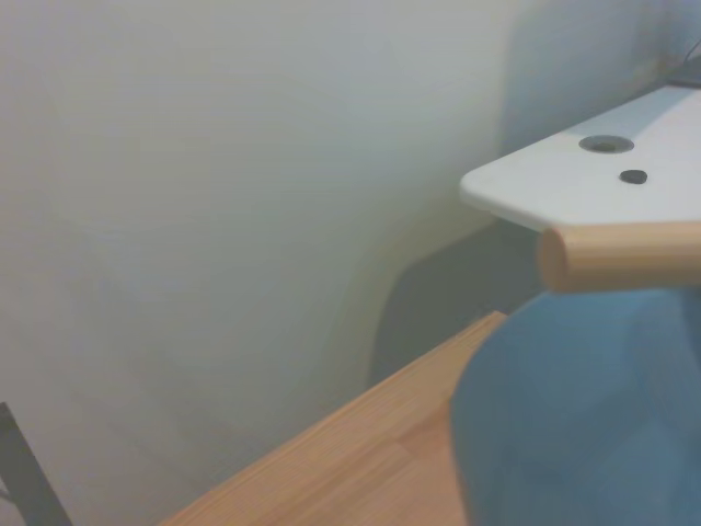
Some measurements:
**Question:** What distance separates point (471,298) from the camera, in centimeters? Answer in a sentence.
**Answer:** Point (471,298) appears at a camera distance of 115.8 centimeters.

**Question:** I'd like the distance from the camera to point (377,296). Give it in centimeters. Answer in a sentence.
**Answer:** Point (377,296) appears at a camera distance of 98.7 centimeters.

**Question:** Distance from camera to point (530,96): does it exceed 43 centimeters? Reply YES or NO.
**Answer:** YES.

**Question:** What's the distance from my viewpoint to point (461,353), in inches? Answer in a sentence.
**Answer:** The camera sees point (461,353) at a depth of 22.6 inches.

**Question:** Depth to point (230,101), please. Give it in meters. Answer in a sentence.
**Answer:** The depth of point (230,101) is 0.702 meters.

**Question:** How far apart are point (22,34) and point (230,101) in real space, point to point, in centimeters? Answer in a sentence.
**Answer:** In the real scene, point (22,34) and point (230,101) are separated by 20.7 centimeters, point to point.

